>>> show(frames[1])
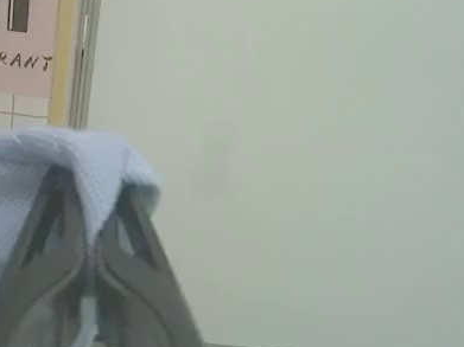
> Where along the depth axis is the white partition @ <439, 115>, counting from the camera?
107 centimetres
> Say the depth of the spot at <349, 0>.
94 centimetres
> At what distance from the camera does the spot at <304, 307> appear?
120 centimetres
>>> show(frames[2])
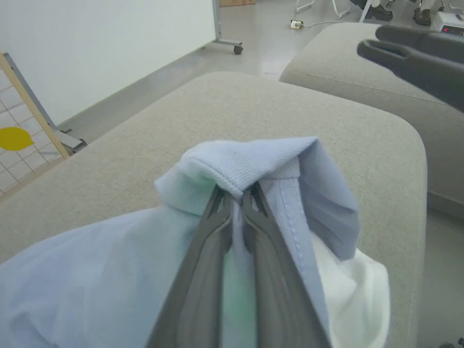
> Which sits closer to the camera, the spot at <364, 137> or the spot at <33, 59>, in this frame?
the spot at <364, 137>
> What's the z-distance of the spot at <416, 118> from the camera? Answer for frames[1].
106 centimetres
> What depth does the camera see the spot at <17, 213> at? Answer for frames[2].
29 centimetres
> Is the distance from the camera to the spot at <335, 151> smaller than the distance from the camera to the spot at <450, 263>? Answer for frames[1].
yes
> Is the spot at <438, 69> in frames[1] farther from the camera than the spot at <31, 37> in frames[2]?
yes
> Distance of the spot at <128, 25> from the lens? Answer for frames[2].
99 centimetres
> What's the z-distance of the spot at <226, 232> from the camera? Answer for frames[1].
109 centimetres
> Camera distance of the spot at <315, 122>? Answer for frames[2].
44 centimetres
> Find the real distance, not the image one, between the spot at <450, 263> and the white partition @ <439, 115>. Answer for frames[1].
31 centimetres
